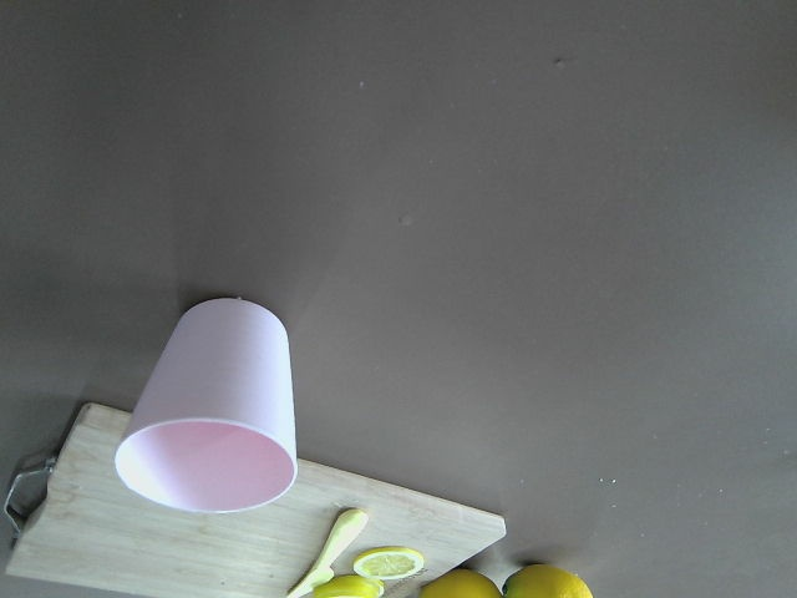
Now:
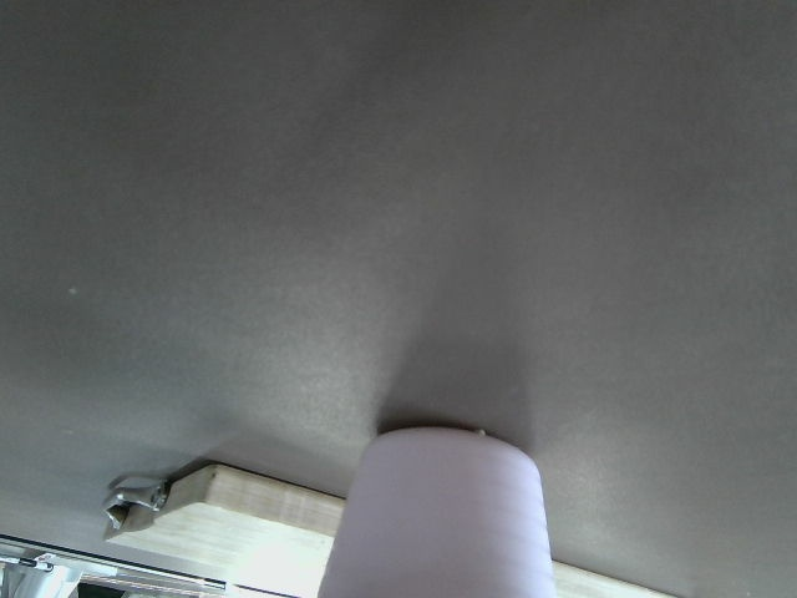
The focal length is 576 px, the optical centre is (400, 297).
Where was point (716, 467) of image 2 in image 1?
[376, 301]
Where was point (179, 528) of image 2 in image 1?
[69, 498]
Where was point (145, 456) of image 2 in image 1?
[37, 414]
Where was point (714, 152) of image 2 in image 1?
[231, 87]
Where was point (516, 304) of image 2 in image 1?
[206, 183]
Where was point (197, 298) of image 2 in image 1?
[56, 213]
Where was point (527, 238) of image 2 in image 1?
[191, 140]
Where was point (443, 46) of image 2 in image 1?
[125, 58]
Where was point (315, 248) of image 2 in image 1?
[106, 164]
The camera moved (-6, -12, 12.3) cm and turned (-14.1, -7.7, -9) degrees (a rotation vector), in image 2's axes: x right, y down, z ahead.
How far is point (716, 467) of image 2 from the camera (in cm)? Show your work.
Same point in image 1: (376, 301)
Lens distortion: small
With the camera's turn undone = (376, 301) rotated by (14.1, 7.7, 9) degrees = (465, 159)
Parallax in y = 159 - 467 = -308 px
Pixels from centre = 159 - 297 = -138 px
Depth = (focal length × move down - pixels from centre × move ahead) / parallax = (576 × (-12) - (-138) × 12.3) / (-308) = (-6912 - (-1697.4)) / (-308) = -5214.6 / (-308) = 16.9 cm
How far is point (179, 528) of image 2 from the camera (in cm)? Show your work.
Same point in image 1: (69, 498)
Lens distortion: small
With the camera's turn undone = (69, 498) rotated by (14.1, 7.7, 9) degrees = (162, 299)
Parallax in y = 299 - 528 = -229 px
Pixels from centre = 299 - 297 = 2 px
Depth = (focal length × move down - pixels from centre × move ahead) / parallax = (576 × (-12) - 2 × 12.3) / (-229) = (-6912 - 24.6) / (-229) = -6936.6 / (-229) = 30.3 cm
